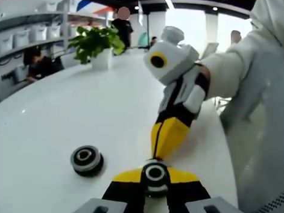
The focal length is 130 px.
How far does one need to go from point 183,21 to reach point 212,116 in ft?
17.05

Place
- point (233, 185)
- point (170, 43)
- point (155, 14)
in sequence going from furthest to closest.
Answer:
point (155, 14), point (170, 43), point (233, 185)

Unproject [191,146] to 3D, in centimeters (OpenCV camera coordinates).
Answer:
(7.2, 5.9, 17.1)

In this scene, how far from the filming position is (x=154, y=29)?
14.734 ft

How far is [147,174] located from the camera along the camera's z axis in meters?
0.12

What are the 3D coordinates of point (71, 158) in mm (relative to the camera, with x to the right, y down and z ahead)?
(-90, 65, 135)

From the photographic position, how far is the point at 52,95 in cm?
41.3

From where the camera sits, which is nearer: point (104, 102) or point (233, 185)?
point (233, 185)

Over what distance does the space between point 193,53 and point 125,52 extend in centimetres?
182.1

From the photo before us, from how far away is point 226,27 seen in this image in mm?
3408

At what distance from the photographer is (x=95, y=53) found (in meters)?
0.67

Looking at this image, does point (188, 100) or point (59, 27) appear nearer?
point (188, 100)

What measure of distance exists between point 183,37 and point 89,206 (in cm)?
22.2

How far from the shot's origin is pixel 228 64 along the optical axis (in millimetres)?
196

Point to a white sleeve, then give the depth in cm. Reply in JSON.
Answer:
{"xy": [238, 65], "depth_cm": 19.5}

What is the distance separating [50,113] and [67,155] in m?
0.19

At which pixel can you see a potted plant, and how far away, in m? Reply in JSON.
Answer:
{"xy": [97, 45], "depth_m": 0.644}

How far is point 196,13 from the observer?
3626 mm

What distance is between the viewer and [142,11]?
1646 millimetres
